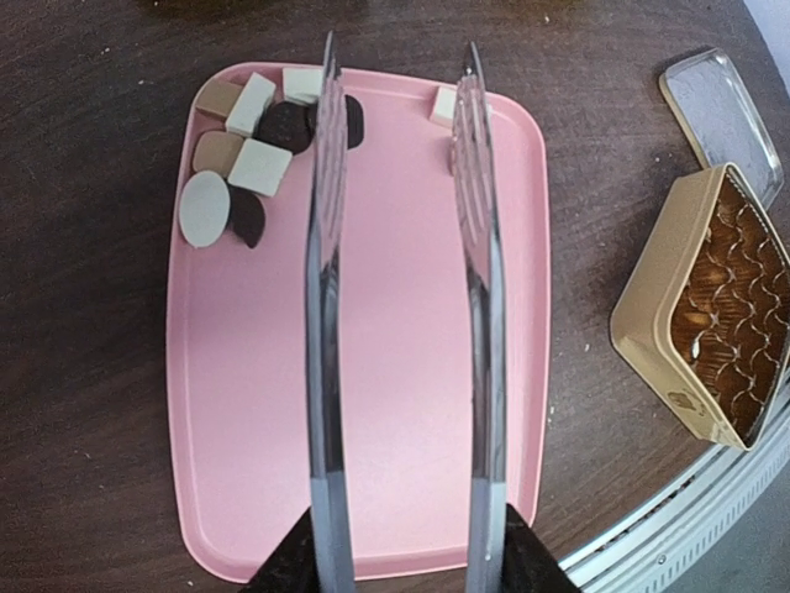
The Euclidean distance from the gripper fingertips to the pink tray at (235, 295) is 164 millimeters.
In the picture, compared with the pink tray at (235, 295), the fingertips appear lower.
